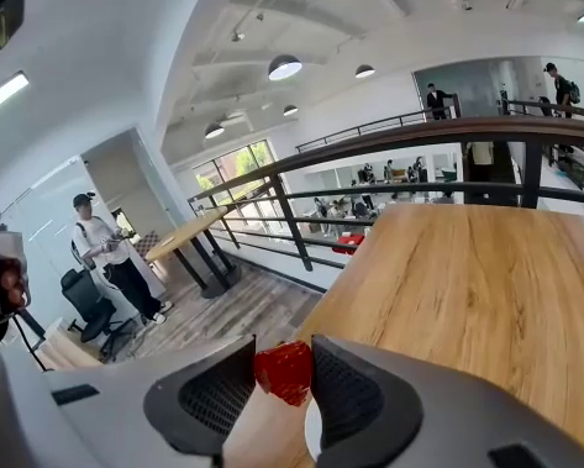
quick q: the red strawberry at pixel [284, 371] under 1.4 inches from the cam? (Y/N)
N
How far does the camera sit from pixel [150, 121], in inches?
76 inches
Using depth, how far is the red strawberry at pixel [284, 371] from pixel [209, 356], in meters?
0.05 meters
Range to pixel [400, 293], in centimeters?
33 centimeters
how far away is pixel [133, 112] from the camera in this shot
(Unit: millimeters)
1775 millimeters
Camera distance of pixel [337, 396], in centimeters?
7 centimeters
